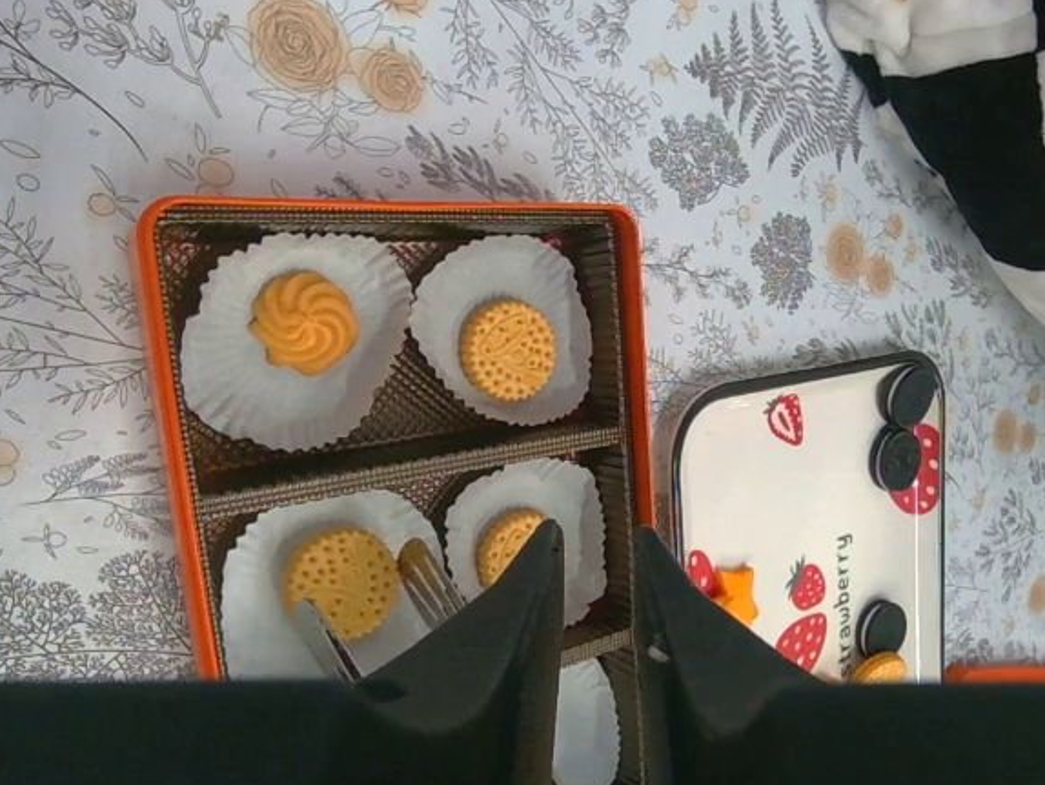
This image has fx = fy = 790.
Real dimensions only: which is smaller, the round golden cookie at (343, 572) or the white paper cup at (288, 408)?
Answer:
the round golden cookie
When the round golden cookie is the comparison point, does the white strawberry tray at (781, 509) sit farther from the camera or closer to it?
Answer:
farther
With respect to the white paper cup, where is the white strawberry tray at (781, 509) in depth from the camera: closer or farther?
Answer:
farther
Taking the white strawberry tray at (781, 509) as the reference point, is the round golden cookie to the right or to the left in the picture?
Answer:
left
